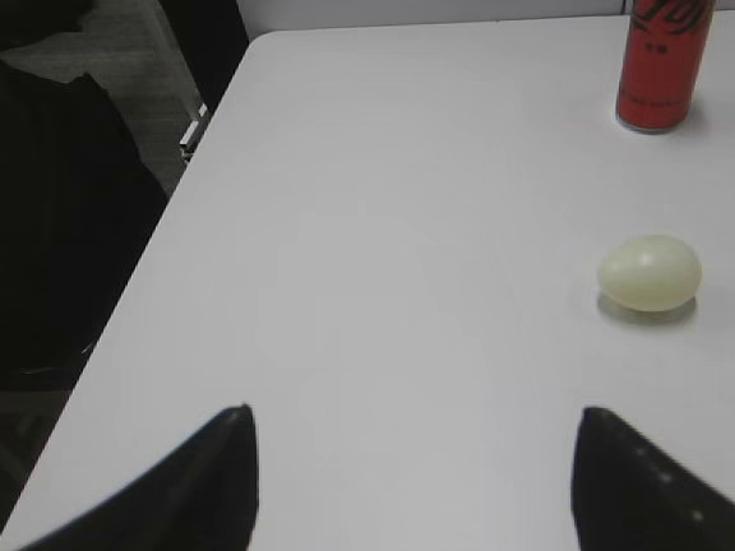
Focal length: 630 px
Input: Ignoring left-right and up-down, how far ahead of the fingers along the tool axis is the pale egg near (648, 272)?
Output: About 23 centimeters
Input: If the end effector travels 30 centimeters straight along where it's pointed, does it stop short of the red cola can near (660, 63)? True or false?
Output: True
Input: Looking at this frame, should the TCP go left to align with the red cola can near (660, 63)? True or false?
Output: False
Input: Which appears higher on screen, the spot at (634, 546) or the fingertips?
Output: The fingertips
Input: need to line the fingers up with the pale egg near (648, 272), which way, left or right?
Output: Right
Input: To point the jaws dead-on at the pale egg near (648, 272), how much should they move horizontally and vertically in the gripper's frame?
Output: Right 14 centimeters, down 4 centimeters
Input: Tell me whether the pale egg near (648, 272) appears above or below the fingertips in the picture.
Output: Above
